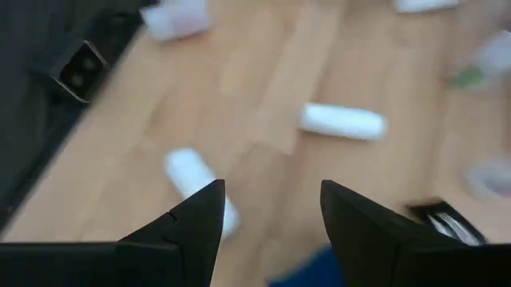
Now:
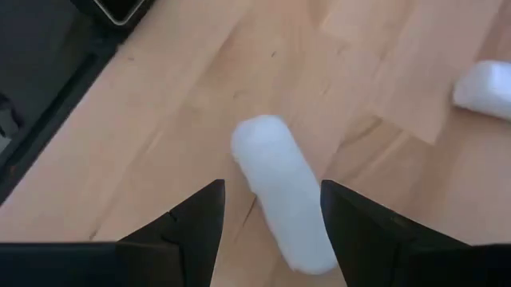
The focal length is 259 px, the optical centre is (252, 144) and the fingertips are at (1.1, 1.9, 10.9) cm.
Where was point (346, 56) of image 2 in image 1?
[236, 105]
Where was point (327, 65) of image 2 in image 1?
[225, 112]
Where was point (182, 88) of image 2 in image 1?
[130, 139]
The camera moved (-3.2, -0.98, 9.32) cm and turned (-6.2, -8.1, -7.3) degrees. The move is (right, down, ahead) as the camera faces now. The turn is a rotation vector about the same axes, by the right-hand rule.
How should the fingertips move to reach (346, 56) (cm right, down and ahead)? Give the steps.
Match in image 1: (236, 105)
Lens distortion: small
With the camera's turn undone = (236, 105) rotated by (6.2, 8.1, 7.3) degrees = (280, 76)
Parallax in x = 280 − 346 = -66 px
Pixels from centre = 280 − 252 = 28 px
Depth = (focal length × move right − pixels from centre × move ahead) ÷ parallax = (259 × (-3.2) − 28 × 9.32) ÷ (-66) = (-828.8 − 260.96) ÷ (-66) = -1089.76 ÷ (-66) = 16.5 cm
Right of the camera = (x − centre x) × depth ÷ focal length = (346 − 252) × 16.5 ÷ 259 = 6.0 cm
Down from the camera = (y − centre y) × depth ÷ focal length = (56 − 144) × 16.5 ÷ 259 = -5.6 cm
From the fingertips = (right, down, depth) − fingertips = (6.0, -5.6, 16.5) − (1.1, 1.9, 10.9) = (4.9, -7.5, 5.6) cm
Between the fingers? no
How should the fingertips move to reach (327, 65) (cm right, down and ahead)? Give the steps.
Match in image 1: (225, 112)
Lens distortion: small
With the camera's turn undone = (225, 112) rotated by (6.2, 8.1, 7.3) degrees = (268, 82)
Parallax in x = 268 − 327 = -59 px
Pixels from centre = 268 − 252 = 16 px
Depth = (focal length × move right − pixels from centre × move ahead) ÷ parallax = (259 × (-3.2) − 16 × 9.32) ÷ (-59) = (-828.8 − 149.12) ÷ (-59) = -977.92 ÷ (-59) = 16.6 cm
Right of the camera = (x − centre x) × depth ÷ focal length = (327 − 252) × 16.6 ÷ 259 = 4.8 cm
Down from the camera = (y − centre y) × depth ÷ focal length = (65 − 144) × 16.6 ÷ 259 = -5.1 cm
From the fingertips = (right, down, depth) − fingertips = (4.8, -5.1, 16.6) − (1.1, 1.9, 10.9) = (3.7, -7.0, 5.7) cm
Between the fingers? no
